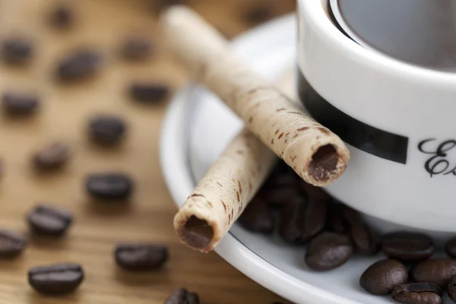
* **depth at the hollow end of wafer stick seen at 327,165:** 0.229 m
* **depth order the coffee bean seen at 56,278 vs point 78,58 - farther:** point 78,58
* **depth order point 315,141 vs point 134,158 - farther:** point 134,158
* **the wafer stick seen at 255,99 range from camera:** 0.253 m
